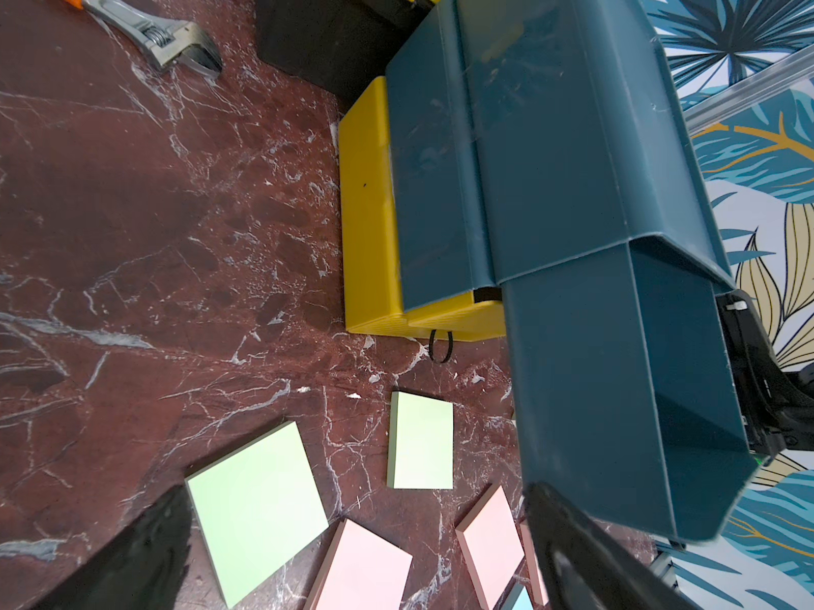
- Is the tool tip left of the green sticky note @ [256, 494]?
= no
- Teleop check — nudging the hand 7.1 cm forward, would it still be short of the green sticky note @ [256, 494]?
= yes
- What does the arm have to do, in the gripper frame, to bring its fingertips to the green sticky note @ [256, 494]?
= left by 6.9 cm, then down by 12.3 cm, then forward by 8.9 cm
